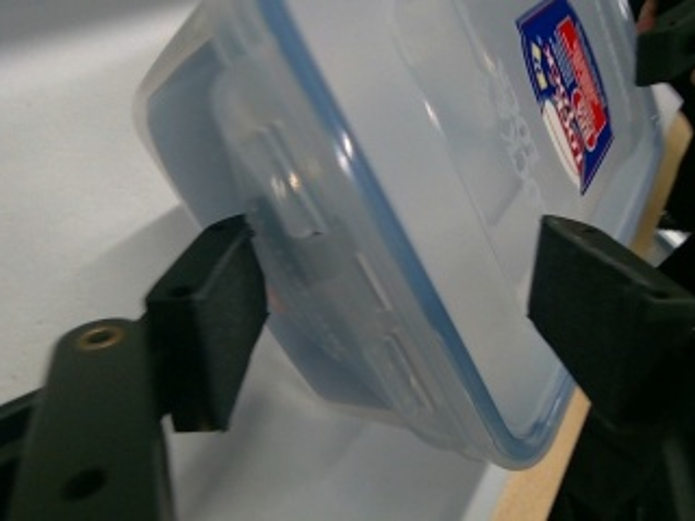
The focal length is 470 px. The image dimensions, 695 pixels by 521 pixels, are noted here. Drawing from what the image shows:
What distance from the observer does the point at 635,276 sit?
76mm

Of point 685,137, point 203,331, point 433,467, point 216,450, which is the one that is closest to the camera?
point 203,331

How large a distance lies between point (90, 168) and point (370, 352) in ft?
0.38

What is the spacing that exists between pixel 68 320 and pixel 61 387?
8.0cm

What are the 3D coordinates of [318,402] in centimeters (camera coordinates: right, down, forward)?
(-0.9, 4.5, 14.9)

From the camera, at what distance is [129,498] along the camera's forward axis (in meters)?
0.05

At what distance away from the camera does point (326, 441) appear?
145 mm

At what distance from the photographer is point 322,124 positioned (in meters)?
0.08

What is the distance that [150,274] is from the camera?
147mm

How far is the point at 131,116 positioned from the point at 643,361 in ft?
0.57

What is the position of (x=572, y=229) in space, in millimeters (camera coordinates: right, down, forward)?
(47, -7, 96)

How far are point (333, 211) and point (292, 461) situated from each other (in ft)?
0.28

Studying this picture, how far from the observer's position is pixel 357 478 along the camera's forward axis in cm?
14.3

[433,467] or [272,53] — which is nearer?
[272,53]

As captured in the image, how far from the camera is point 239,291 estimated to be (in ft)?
0.30

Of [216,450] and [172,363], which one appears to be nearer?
[172,363]

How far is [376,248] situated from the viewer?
8.5 cm

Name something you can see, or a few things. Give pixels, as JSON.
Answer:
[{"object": "container", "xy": [418, 163]}]
